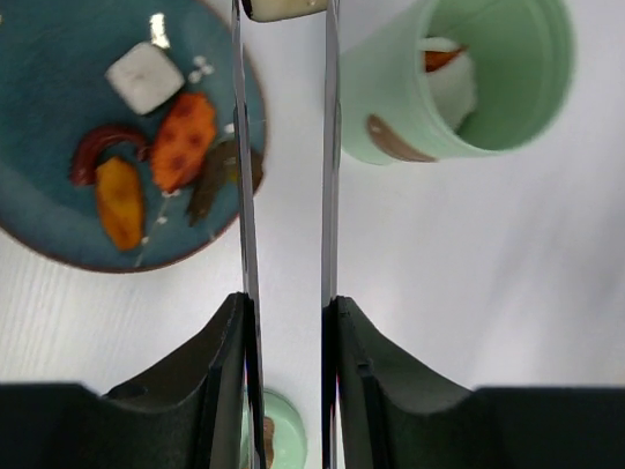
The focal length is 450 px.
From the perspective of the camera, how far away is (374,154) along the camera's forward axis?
14.03 inches

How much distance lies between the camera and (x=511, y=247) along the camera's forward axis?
45.5 centimetres

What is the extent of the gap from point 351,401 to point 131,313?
1.088 feet

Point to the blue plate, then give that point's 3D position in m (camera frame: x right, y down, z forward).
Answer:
[12, 142], at (-0.209, -0.064, 0.308)

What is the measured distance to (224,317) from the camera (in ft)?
0.389

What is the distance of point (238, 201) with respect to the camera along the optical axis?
346 mm

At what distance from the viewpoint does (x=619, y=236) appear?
494mm

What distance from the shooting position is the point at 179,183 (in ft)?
1.108

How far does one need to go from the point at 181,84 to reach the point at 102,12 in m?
0.074

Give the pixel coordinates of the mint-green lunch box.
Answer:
(474, 142)

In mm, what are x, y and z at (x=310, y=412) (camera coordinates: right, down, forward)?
(-2, 166, 412)

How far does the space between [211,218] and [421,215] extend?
19.4 centimetres

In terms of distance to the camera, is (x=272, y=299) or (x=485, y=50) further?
(x=272, y=299)

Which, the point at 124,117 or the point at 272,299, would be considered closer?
the point at 124,117

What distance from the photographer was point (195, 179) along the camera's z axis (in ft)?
1.123

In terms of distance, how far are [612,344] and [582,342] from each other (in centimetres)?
4.4

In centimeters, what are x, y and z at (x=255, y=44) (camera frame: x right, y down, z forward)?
(-4.6, -15.2, 36.3)

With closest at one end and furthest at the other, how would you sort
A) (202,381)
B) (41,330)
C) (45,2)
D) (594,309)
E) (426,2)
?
(202,381) < (426,2) < (45,2) < (41,330) < (594,309)

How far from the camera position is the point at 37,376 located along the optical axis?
0.343 metres
